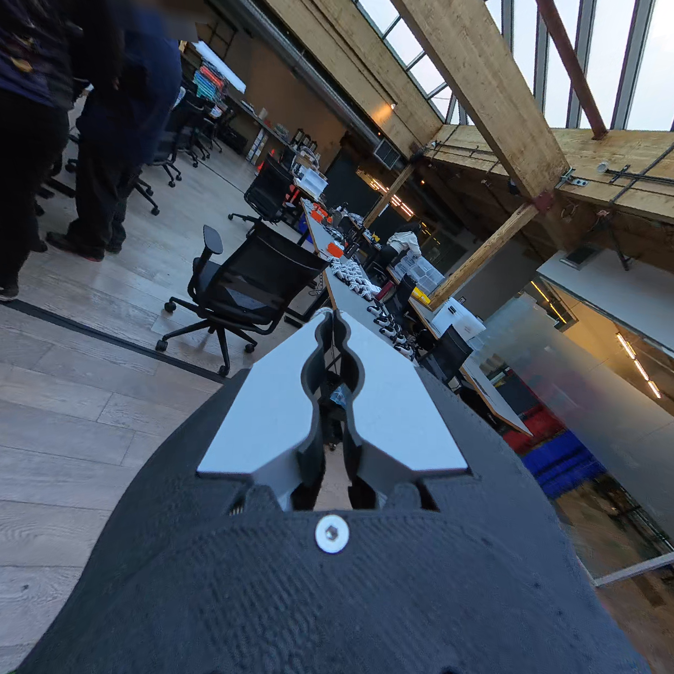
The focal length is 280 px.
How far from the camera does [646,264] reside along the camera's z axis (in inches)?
157.00

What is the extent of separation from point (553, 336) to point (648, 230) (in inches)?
70.41

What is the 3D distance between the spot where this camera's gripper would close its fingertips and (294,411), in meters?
0.082

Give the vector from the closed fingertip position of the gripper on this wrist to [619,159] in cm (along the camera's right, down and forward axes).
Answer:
(357.9, -222.7, 342.4)

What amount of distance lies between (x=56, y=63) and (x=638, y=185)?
16.643 feet

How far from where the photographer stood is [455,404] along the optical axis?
0.081 meters

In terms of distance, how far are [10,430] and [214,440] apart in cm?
150.0

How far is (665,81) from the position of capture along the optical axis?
10.903 ft

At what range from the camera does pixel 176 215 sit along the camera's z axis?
297.3 centimetres

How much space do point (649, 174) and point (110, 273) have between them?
542.7 centimetres

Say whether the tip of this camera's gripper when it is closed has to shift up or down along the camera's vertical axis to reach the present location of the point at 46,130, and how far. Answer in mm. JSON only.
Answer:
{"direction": "up", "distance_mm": 682}

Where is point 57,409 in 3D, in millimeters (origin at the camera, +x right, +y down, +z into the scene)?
(-1128, 291, 1141)

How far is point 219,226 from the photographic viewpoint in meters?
3.499

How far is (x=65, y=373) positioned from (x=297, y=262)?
1157mm

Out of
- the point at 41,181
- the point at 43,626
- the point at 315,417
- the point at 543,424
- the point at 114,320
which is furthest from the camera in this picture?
the point at 543,424

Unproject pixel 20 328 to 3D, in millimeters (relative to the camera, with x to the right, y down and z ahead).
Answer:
(-1414, -37, 1265)

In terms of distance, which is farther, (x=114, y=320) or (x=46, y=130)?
(x=114, y=320)

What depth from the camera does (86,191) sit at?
1.472 meters

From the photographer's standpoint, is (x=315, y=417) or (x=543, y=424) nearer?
(x=315, y=417)

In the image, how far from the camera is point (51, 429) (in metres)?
1.086

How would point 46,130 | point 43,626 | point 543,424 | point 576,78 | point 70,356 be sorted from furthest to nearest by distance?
point 543,424 > point 576,78 > point 70,356 > point 46,130 > point 43,626

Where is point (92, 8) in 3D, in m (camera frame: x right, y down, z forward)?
(-0.722, -0.969, 0.835)

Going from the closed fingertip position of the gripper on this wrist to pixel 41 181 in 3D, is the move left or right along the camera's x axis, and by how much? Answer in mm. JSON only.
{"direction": "left", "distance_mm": 1149}

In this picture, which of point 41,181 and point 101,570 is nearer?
point 101,570

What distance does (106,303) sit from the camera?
164.8cm

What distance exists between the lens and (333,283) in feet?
7.106

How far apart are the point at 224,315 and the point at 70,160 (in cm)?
210.1
